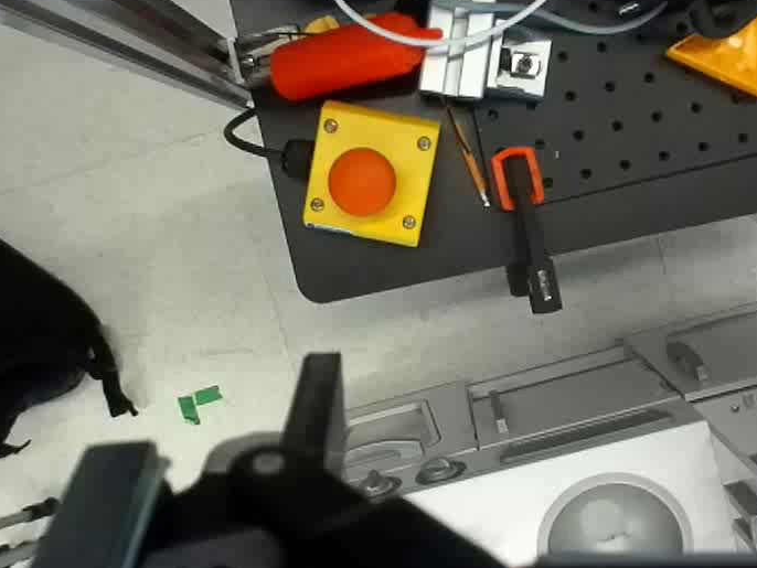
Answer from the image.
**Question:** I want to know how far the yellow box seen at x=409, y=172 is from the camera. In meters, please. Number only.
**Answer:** 0.490

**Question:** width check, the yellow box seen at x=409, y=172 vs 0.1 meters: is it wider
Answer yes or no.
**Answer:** no

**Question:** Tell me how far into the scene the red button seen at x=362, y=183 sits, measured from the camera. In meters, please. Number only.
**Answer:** 0.464

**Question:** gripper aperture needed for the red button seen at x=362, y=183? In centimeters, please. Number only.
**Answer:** 3.9

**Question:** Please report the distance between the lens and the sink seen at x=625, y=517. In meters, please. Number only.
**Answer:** 0.869

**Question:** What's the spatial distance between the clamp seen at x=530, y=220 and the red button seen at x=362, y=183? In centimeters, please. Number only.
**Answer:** 11.7

